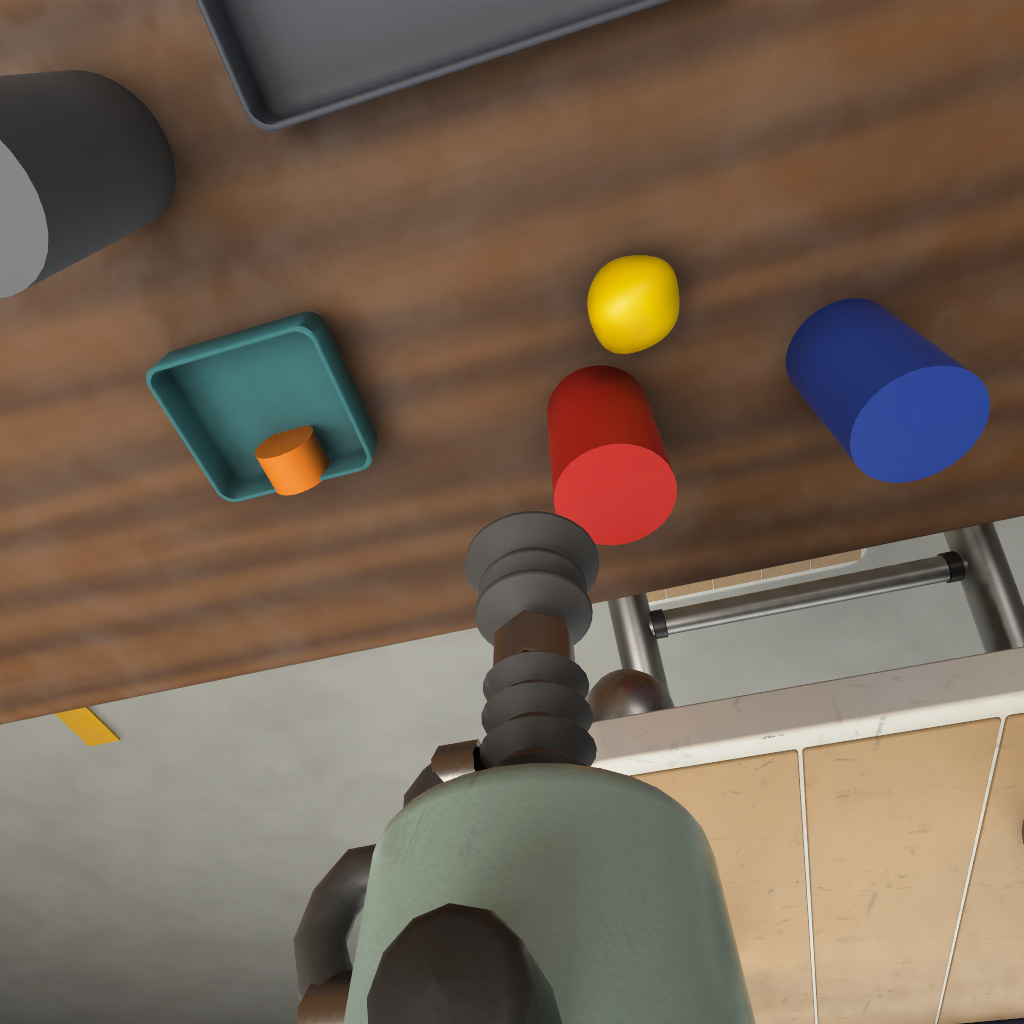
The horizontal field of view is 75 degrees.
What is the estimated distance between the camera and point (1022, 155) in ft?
1.049

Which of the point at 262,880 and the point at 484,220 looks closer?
the point at 484,220

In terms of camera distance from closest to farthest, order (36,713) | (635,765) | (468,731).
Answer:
(635,765), (36,713), (468,731)

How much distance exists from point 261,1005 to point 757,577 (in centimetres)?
316.4

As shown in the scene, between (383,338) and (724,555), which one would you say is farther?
(724,555)

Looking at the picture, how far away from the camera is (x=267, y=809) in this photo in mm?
2099

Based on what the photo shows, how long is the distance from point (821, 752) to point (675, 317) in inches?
8.70

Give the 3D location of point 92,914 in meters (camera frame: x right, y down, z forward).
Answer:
(-1.583, 1.519, 2.521)

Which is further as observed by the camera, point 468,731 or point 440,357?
point 468,731

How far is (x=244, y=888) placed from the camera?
94.45 inches

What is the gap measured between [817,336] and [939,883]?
32.0 centimetres

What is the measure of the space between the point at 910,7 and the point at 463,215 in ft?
0.698

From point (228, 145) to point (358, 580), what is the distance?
0.906 ft

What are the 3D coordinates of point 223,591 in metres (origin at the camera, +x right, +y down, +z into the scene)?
(-0.209, 0.058, 0.485)

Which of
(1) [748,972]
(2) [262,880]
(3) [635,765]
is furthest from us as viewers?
(2) [262,880]

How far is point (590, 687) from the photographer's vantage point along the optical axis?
1.756 meters

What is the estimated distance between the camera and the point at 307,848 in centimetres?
223.6

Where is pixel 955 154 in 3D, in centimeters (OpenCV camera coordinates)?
(21.2, -17.1, 31.9)

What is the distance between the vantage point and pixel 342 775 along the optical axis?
1.991 meters

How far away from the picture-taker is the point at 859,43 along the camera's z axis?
0.294m

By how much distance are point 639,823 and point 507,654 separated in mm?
40

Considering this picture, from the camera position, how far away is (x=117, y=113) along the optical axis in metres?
0.286

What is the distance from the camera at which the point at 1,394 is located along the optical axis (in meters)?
0.394
